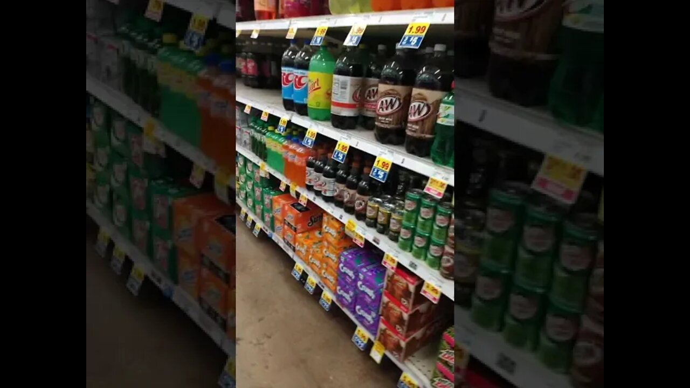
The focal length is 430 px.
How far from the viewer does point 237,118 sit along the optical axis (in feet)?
10.4

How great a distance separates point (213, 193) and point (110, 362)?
39 centimetres

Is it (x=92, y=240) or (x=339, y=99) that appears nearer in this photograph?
(x=92, y=240)

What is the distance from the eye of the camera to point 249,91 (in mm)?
3031

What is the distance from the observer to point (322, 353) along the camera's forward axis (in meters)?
2.12

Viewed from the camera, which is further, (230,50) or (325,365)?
(325,365)

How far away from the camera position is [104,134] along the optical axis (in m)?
0.96

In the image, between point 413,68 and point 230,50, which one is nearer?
point 230,50

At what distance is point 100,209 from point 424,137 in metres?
1.15

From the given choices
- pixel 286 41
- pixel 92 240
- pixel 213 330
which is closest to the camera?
pixel 92 240

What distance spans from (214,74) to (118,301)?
1.40ft

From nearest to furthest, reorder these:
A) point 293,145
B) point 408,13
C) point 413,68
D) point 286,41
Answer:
point 408,13 < point 413,68 < point 293,145 < point 286,41

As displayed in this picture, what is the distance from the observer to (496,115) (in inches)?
24.3

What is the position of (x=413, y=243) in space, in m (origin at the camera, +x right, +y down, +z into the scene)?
(0.28, 0.20, 1.77)

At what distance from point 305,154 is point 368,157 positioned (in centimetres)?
43

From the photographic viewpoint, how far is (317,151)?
242cm

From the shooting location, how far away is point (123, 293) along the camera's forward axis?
0.76 m

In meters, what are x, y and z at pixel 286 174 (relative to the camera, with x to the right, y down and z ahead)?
(-0.36, -0.12, 2.64)

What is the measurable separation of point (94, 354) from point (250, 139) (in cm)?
246

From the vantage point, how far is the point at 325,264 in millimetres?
2379

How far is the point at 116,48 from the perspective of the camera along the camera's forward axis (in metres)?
0.88

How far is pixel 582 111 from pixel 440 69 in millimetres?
1080

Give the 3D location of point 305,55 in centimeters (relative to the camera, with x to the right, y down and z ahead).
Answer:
(-21, -76, 233)
